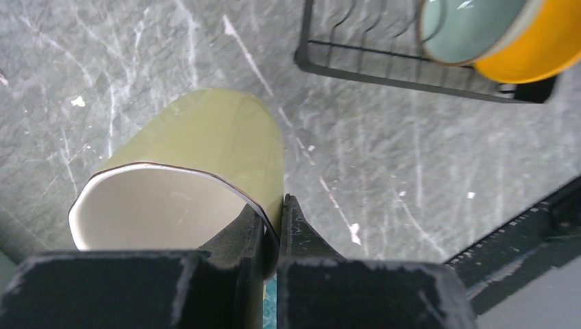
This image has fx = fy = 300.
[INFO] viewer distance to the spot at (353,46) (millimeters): 320
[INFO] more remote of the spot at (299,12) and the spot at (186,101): spot at (299,12)
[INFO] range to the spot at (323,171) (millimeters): 372
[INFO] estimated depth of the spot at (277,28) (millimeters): 327
